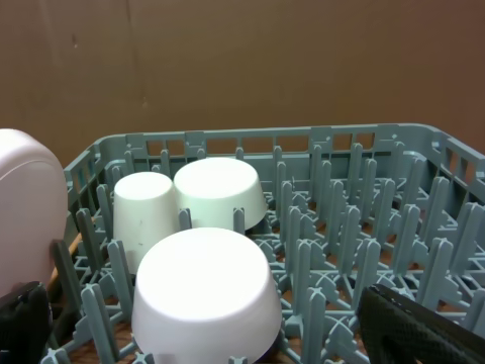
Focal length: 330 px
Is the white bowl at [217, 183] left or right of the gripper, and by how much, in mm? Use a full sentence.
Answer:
Compared with the fingertips, the white bowl at [217, 183] sits off to the side by 13 mm right.
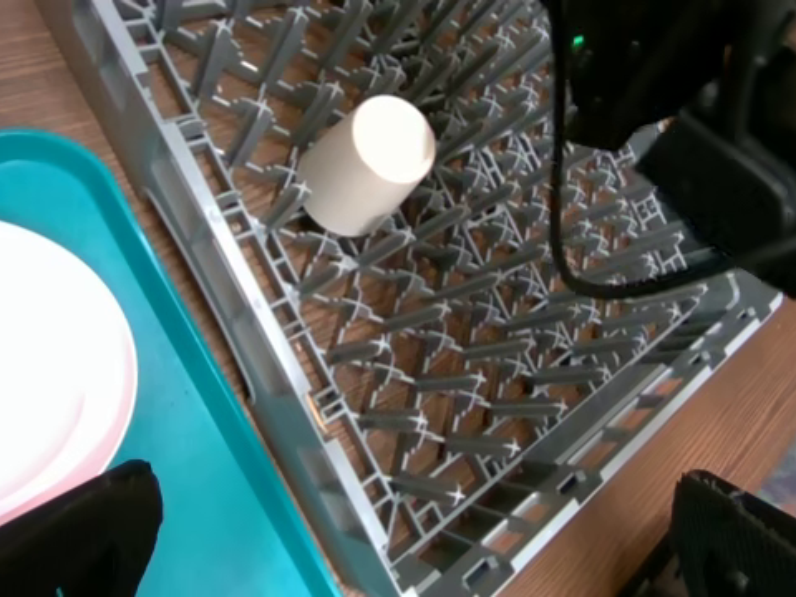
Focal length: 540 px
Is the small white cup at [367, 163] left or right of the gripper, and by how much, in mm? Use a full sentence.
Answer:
Compared with the fingertips, the small white cup at [367, 163] sits off to the side by 29 mm left.
